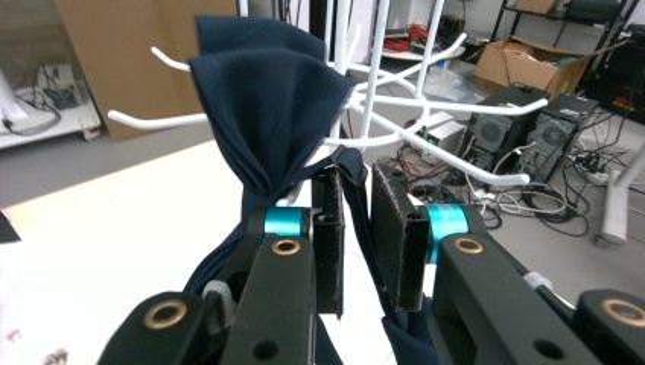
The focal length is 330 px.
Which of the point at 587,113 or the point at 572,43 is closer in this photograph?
the point at 587,113

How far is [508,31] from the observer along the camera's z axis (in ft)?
8.96

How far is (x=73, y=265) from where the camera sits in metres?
0.33

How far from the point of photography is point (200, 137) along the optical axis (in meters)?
1.76

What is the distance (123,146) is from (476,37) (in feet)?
9.31

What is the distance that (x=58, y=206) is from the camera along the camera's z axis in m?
0.41

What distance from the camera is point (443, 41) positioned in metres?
2.71

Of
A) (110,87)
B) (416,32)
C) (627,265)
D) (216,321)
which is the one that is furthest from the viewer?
(416,32)

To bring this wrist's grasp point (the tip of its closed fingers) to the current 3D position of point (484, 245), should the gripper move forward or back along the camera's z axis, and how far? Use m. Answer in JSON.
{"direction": "back", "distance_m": 0.044}

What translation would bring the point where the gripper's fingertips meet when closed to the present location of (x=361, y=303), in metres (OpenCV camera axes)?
(0.028, 0.107, 0.196)

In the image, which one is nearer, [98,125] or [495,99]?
[495,99]

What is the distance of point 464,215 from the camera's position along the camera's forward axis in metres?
0.08

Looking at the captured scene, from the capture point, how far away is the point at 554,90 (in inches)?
81.14

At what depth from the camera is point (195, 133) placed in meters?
1.80

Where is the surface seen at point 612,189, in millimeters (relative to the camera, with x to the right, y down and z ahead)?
(1245, 32, 1408)

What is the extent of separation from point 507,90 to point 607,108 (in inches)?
49.83

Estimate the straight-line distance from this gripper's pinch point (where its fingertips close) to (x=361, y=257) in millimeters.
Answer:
251

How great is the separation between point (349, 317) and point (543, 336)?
26.9 cm

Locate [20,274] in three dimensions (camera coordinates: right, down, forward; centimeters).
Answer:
(-29.4, 9.1, 32.1)

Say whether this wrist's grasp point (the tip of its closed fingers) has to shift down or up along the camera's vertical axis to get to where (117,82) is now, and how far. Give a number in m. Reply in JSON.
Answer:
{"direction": "up", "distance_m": 0.477}

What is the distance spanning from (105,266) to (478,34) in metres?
3.31

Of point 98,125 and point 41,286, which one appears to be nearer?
point 41,286

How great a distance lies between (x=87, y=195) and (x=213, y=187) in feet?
0.52

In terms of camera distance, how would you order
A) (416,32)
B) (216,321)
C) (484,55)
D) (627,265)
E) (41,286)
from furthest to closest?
(416,32) > (484,55) > (627,265) > (41,286) > (216,321)

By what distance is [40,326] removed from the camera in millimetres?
282

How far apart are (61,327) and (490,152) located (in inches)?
57.53

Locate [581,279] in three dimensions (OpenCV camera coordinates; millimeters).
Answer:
(902, 338, 1139)
